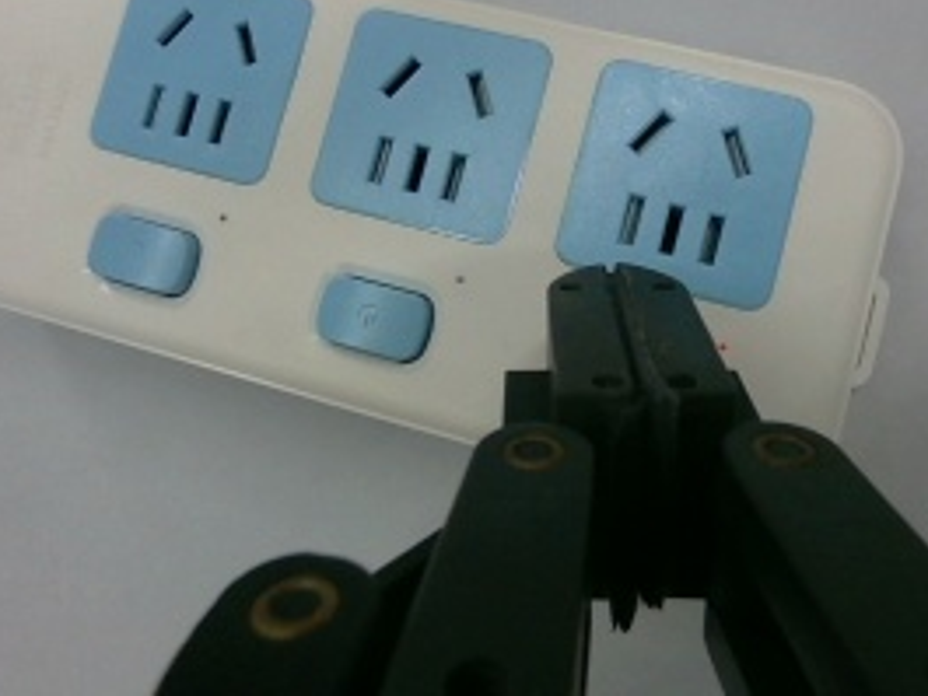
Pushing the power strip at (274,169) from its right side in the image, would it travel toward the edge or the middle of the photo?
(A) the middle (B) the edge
B
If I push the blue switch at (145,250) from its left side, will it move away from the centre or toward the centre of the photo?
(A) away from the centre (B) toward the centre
B
